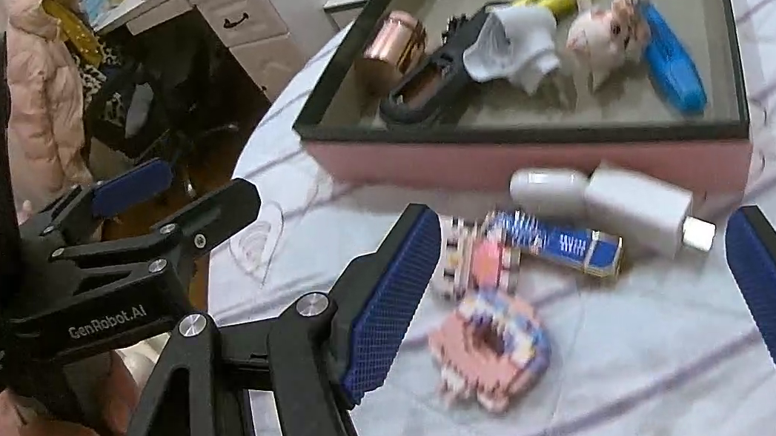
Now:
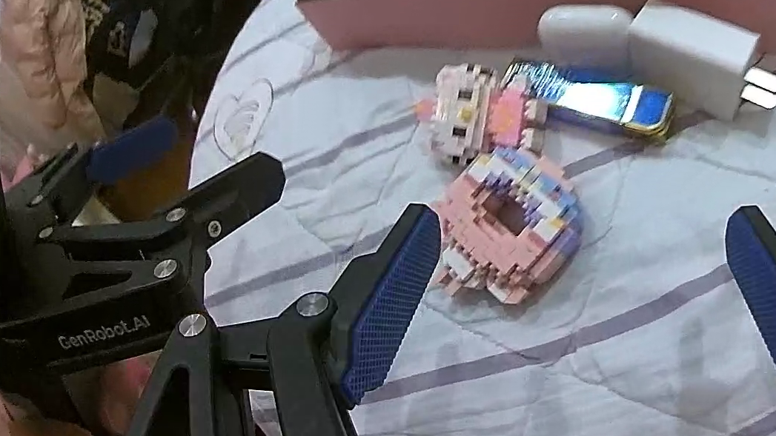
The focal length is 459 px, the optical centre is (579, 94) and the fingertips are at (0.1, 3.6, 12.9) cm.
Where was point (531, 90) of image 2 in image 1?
[506, 237]
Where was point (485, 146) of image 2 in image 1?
[470, 286]
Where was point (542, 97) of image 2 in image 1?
[515, 243]
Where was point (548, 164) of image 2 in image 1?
[521, 304]
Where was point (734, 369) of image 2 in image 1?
out of view
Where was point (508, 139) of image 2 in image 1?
[489, 281]
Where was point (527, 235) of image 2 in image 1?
[506, 359]
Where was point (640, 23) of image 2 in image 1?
[594, 186]
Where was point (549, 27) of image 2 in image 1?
[519, 189]
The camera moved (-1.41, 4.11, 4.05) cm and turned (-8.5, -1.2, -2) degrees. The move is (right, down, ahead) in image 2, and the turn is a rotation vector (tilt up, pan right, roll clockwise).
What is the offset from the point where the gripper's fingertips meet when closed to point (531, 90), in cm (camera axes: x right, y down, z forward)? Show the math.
Match in image 1: (506, 237)
Lens distortion: too large to triangulate
Depth by eye ≈ 20.0 cm
Right of the camera = (x - centre x) × depth / focal length = (531 - 579) × 20.0 / 459 = -2.1 cm
Down from the camera = (y - centre y) × depth / focal length = (90 - 94) × 20.0 / 459 = -0.2 cm
From the fingertips = (right, down, depth) - fingertips = (-2.1, -0.2, 20.0) - (0.1, 3.6, 12.9) = (-2.2, -3.8, 7.1) cm
Is that point where the fingertips would close? no
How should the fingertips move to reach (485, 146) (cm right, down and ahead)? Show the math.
Match in image 1: (470, 286)
Lens distortion: too large to triangulate
Depth by eye ≈ 18.7 cm
Right of the camera = (x - centre x) × depth / focal length = (485 - 579) × 18.7 / 459 = -3.8 cm
Down from the camera = (y - centre y) × depth / focal length = (146 - 94) × 18.7 / 459 = 2.1 cm
From the fingertips = (right, down, depth) - fingertips = (-3.8, 2.1, 18.7) - (0.1, 3.6, 12.9) = (-3.9, -1.5, 5.8) cm
Is that point where the fingertips would close? no
